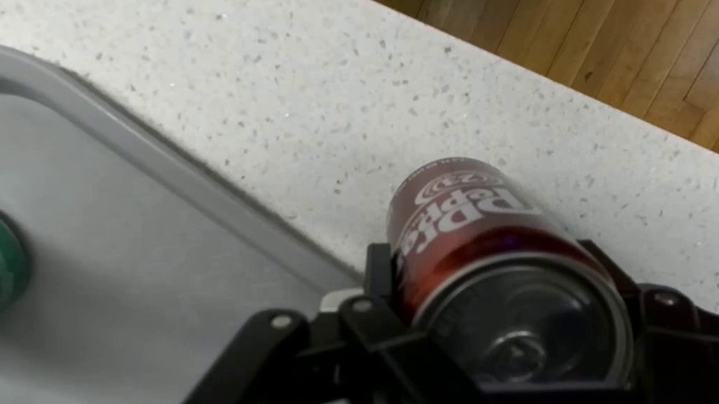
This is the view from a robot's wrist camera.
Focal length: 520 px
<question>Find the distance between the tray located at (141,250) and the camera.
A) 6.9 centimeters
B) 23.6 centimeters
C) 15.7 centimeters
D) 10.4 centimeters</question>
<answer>B</answer>
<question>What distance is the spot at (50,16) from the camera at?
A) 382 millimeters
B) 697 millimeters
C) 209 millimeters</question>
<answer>C</answer>
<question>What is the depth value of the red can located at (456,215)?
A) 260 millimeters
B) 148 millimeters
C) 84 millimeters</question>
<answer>B</answer>
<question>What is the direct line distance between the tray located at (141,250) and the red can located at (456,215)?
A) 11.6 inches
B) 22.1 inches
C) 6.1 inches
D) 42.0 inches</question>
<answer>C</answer>
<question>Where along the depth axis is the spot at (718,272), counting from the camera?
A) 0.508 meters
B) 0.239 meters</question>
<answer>B</answer>
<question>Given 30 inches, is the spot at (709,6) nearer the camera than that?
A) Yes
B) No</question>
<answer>B</answer>
